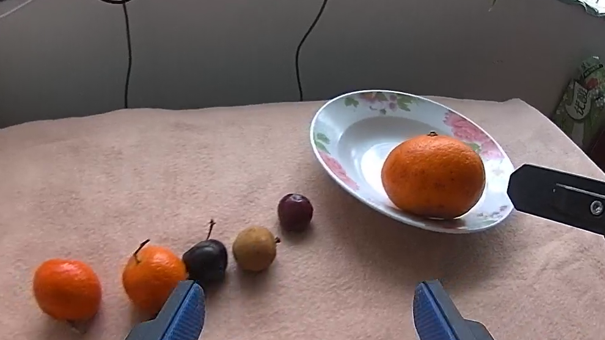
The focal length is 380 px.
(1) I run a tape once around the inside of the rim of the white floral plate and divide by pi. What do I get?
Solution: 6.3 in
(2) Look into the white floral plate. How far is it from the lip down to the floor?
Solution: 1.1 in
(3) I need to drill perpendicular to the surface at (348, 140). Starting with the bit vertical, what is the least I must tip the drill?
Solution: 33°
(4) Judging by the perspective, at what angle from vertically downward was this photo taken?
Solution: 51°
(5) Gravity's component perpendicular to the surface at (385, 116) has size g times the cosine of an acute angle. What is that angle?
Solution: 32°
